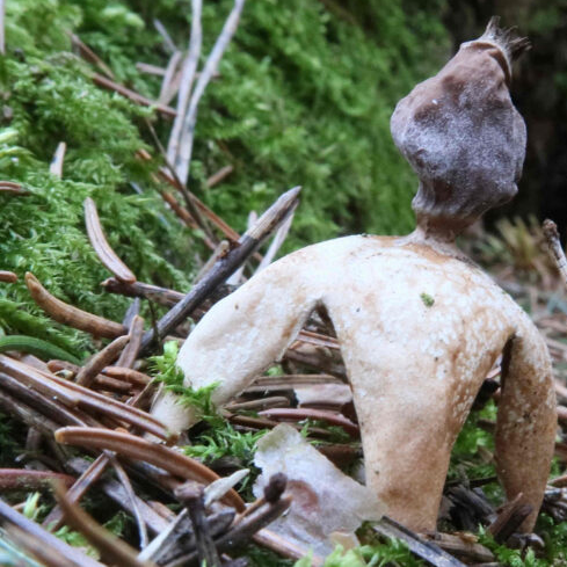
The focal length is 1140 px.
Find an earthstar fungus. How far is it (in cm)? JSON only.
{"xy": [409, 303], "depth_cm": 9.8}
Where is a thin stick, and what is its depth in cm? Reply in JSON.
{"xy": [224, 267], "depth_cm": 11.2}
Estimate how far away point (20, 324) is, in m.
0.107
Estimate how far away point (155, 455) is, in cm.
9.4
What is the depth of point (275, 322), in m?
0.099
